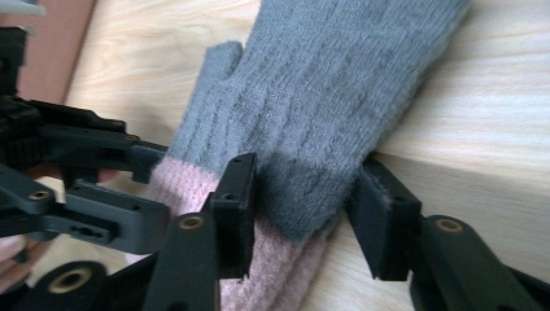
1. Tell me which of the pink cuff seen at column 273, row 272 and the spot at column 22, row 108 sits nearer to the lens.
The pink cuff seen at column 273, row 272.
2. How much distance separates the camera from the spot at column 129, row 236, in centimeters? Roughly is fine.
11 cm.
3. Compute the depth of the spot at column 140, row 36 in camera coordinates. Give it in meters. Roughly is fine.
0.25 m.
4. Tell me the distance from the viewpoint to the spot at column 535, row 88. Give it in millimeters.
82 mm.
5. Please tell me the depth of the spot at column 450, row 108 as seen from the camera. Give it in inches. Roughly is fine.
4 in.
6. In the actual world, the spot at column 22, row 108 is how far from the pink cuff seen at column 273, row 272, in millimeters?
166 mm.
